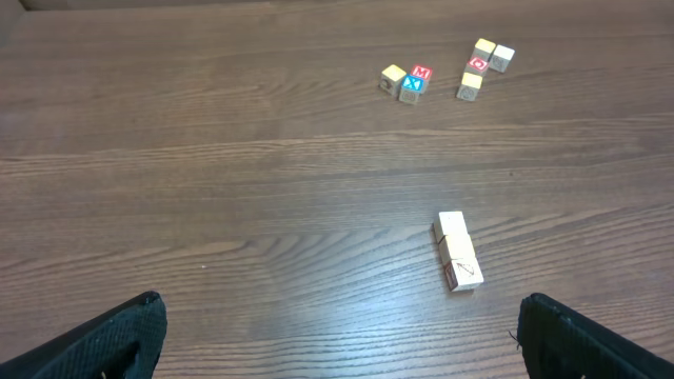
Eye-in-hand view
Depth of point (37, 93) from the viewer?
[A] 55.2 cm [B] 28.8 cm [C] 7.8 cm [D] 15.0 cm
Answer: A
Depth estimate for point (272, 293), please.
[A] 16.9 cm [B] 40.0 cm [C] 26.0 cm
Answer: B
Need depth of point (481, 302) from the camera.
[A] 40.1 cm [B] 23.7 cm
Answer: A
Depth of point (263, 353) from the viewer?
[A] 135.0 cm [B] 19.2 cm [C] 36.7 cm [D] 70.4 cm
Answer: C
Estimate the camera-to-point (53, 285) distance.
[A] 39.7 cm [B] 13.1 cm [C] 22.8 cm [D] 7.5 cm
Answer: A
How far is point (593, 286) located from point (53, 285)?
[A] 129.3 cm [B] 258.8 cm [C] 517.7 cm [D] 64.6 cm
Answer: D
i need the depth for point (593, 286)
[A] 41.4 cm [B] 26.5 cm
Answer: A
